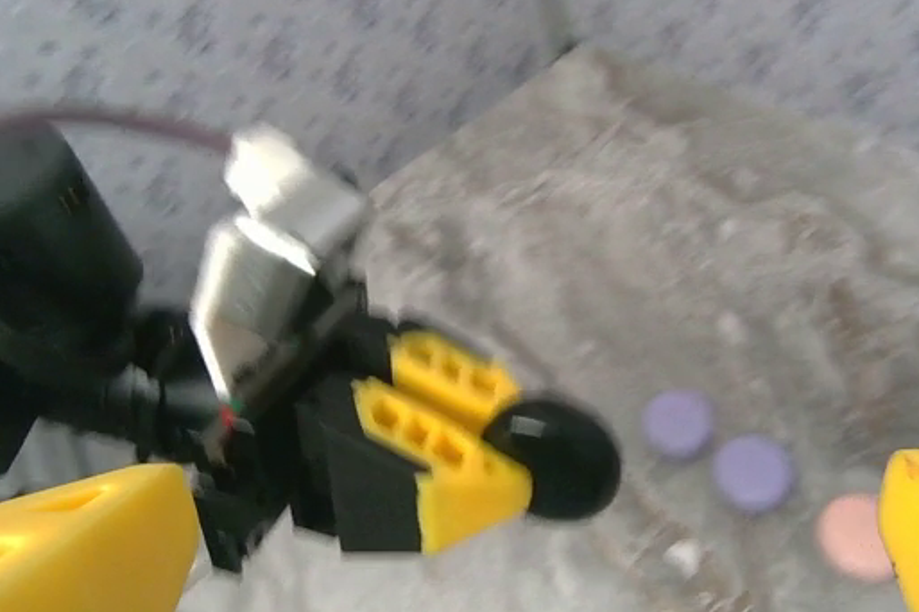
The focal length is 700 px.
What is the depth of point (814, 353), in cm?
51.2
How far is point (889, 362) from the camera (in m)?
0.491
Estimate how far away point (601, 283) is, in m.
0.614
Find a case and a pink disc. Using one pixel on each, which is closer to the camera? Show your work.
Case: at (554, 459), depth ≈ 22.6 cm
Pink disc: at (850, 537), depth ≈ 39.8 cm
Comparison: 22.6 < 39.8
Closer to the camera: case
